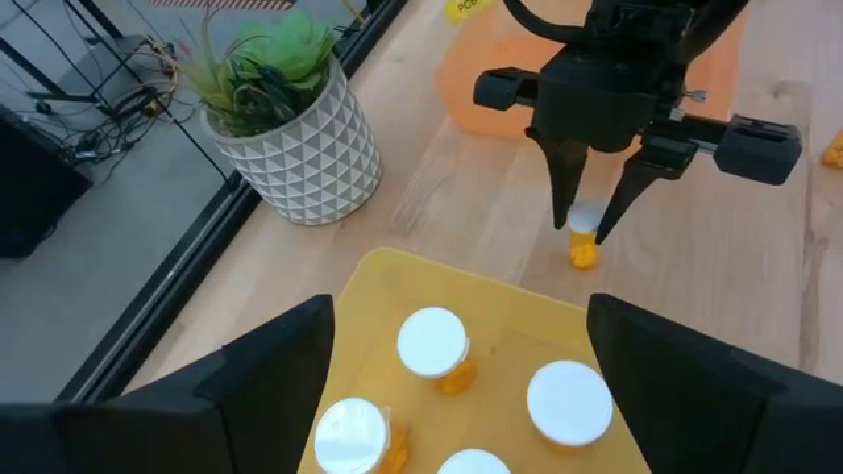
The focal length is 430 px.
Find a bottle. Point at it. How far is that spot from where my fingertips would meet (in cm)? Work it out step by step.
Where the fingertips would meet: at (464, 315), depth ≈ 11.0 cm
Bottle: at (431, 335), depth ≈ 27.0 cm
Forward = object depth − fingertip depth = 27.0 − 11.0 = 16.0 cm
Right of the fingertips ≈ -0.6 cm
Down from the fingertips ≈ 4.1 cm
Distance = √(forward² + right² + down²) = √(16.0² + (-0.6)² + 4.1²) = 16.5 cm
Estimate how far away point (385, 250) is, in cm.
32.0
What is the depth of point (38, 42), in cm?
259.0
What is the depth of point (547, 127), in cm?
21.7
